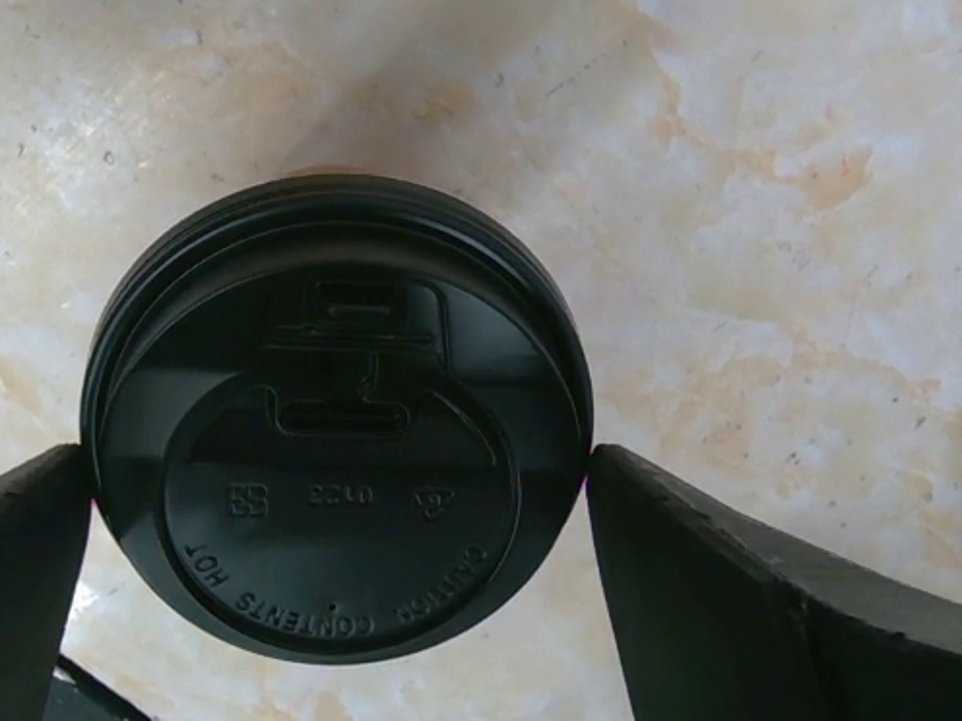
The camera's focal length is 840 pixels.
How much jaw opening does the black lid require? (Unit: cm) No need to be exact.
8 cm

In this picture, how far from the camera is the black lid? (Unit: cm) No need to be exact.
13 cm

